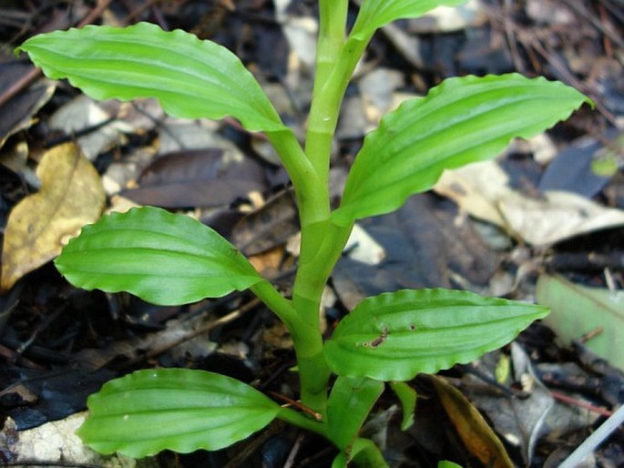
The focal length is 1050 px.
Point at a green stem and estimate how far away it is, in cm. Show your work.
Position in the image: (301, 421)
Edge pixels: (280, 412), (326, 432)
Span in the image = √((326 − 280)² + (432 − 412)²) = 50 px
Physical span ≈ 1.8 cm
Depth = focal length × physical span / span in the image = 1050 × 1.8 / 50 = 37.8 cm
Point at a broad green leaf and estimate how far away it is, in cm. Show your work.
Position in the image: (156, 72)
Edge pixels: (26, 41), (272, 106)
Span in the image = √((272 − 26)² + (106 − 41)²) = 254 px
Physical span ≈ 8.0 cm
Depth = focal length × physical span / span in the image = 1050 × 8.0 / 254 = 33.1 cm
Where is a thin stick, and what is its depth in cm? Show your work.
Position in the image: (594, 440)
Edge pixels: (559, 467), (623, 412)
Span in the image = √((623 − 559)² + (467 − 412)²) = 84 px
Physical span ≈ 2.8 cm
Depth = focal length × physical span / span in the image = 1050 × 2.8 / 84 = 35.0 cm
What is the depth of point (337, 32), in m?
0.34
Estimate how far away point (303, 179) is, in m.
0.34
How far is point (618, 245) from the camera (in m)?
0.49
